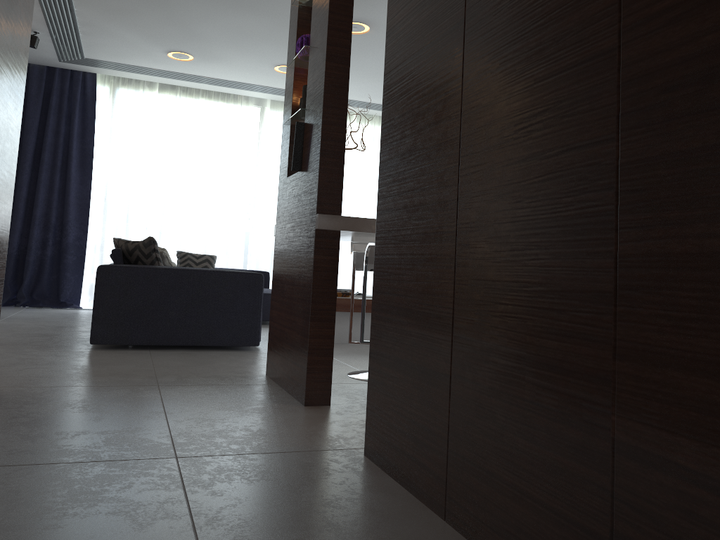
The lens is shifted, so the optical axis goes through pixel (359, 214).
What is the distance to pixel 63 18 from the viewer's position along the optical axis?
5354mm

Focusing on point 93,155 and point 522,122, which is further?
point 93,155

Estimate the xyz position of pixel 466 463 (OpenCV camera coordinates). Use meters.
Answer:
(0.22, 0.52, 1.30)

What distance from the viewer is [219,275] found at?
3.92 metres

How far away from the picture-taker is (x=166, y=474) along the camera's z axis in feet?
5.13

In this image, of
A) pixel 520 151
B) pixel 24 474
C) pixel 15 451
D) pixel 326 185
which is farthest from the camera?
pixel 326 185

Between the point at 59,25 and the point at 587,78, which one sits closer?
the point at 587,78

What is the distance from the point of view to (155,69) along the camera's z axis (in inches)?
257

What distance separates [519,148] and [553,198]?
154 millimetres

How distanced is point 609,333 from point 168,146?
6750 mm

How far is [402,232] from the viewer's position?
1.70 metres

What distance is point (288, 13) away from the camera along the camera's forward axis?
16.1 feet

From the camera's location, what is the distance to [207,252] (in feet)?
23.5

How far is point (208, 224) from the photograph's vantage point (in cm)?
716

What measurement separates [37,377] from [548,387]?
7.96 ft

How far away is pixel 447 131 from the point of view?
151 centimetres

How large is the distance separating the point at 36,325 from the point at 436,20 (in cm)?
438

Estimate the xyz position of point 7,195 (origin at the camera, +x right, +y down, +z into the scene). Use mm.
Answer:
(-1316, -70, 2318)

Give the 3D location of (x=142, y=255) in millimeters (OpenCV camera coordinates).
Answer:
(-1387, 261, 3959)

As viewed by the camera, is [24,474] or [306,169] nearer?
[24,474]

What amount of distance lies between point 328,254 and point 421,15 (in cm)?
112

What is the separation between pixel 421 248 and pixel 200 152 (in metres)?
6.04

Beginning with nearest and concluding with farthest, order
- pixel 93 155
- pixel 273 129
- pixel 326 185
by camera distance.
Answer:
pixel 326 185 < pixel 93 155 < pixel 273 129
